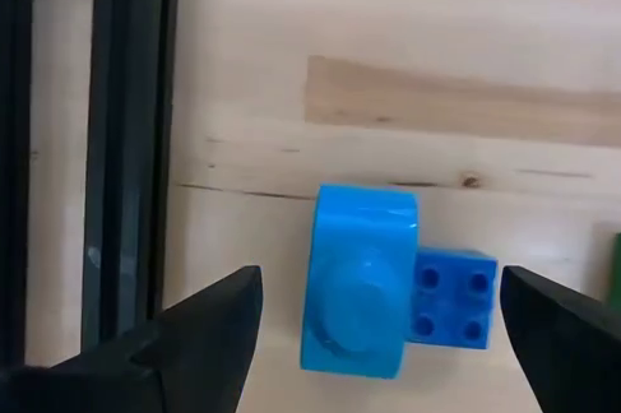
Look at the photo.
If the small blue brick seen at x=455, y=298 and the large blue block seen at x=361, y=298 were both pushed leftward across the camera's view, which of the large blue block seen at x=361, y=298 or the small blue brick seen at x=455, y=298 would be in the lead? the large blue block
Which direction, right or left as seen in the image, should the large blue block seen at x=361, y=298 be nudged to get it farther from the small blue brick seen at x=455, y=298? left
